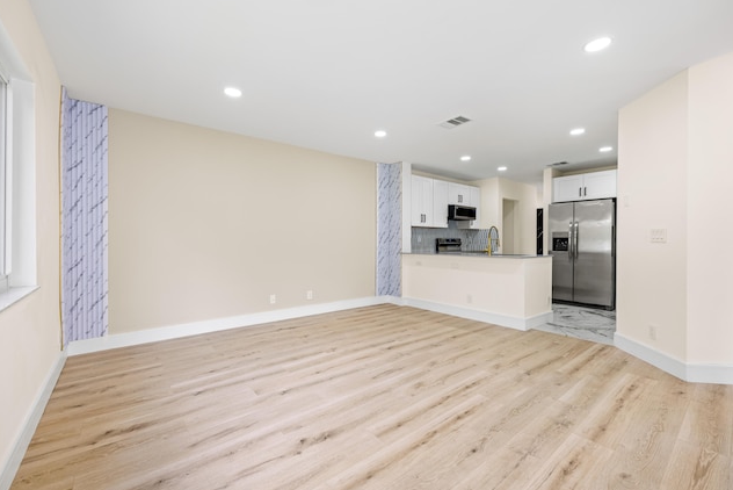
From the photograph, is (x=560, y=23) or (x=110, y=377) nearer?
(x=560, y=23)

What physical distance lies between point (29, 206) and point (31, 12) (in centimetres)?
120

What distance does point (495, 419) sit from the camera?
6.75 ft

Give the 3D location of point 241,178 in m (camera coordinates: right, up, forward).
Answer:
(-1.66, 0.89, 4.28)

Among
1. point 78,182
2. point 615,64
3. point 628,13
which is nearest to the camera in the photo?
point 628,13

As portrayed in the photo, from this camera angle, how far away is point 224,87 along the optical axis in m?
2.99

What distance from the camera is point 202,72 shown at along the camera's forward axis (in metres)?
2.72

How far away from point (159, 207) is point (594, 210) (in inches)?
252

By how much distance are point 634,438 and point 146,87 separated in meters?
4.55

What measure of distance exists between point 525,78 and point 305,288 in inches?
149

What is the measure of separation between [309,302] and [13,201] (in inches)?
135

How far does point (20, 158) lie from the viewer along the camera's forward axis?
2.08 metres

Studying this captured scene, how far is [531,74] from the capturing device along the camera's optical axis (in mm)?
2739

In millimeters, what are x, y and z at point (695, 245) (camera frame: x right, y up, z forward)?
(2704, -4, 2662)

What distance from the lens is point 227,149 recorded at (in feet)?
13.7

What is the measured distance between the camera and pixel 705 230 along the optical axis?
103 inches

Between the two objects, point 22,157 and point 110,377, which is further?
point 110,377

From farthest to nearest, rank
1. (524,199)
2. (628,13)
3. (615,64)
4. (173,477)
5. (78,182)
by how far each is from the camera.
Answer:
(524,199) → (78,182) → (615,64) → (628,13) → (173,477)

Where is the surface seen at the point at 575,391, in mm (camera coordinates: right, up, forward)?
(1586, -1113, 2452)

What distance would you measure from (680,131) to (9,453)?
4986mm

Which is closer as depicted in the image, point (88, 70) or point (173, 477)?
point (173, 477)

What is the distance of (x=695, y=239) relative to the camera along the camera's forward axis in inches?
105

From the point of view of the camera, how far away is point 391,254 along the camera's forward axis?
5952mm
